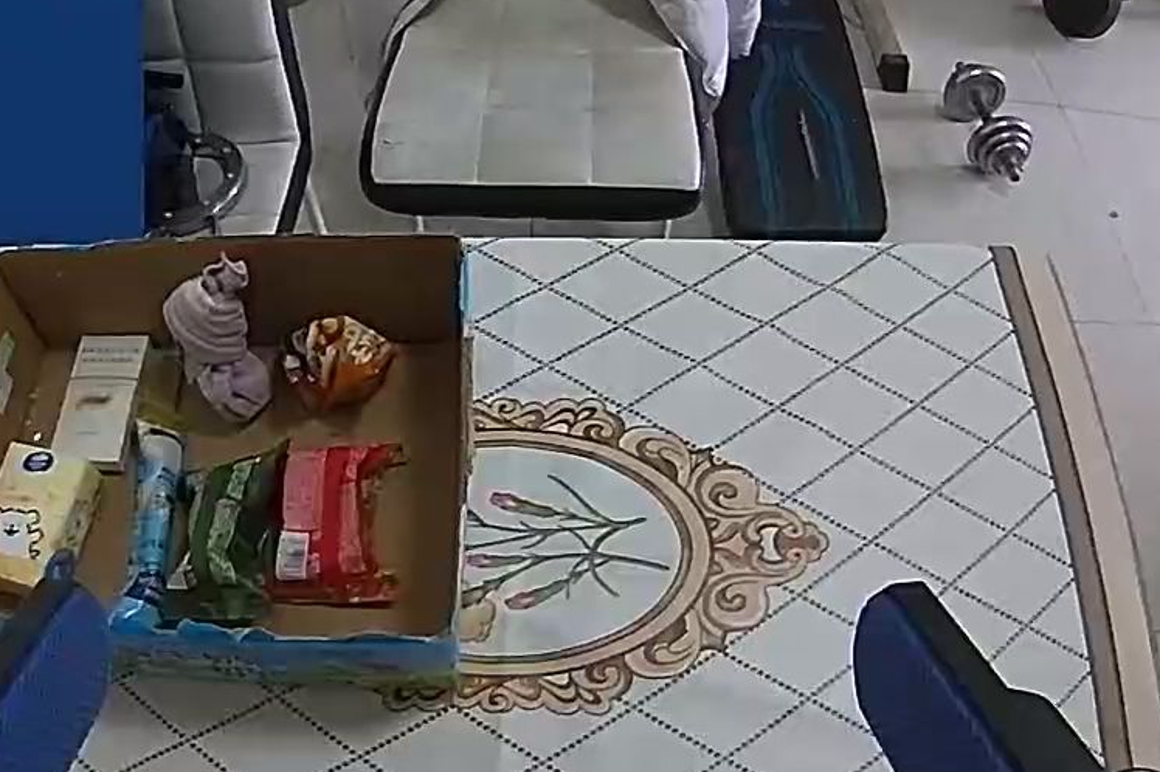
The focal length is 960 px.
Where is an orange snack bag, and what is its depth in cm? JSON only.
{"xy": [338, 358], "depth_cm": 59.7}
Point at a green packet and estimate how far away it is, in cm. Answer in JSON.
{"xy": [225, 535], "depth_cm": 52.6}
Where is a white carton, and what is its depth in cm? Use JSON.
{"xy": [103, 388], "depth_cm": 63.1}
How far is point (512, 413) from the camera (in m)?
0.632
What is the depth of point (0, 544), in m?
0.530
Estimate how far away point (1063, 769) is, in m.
0.072
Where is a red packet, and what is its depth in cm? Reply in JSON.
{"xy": [334, 523], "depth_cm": 54.8}
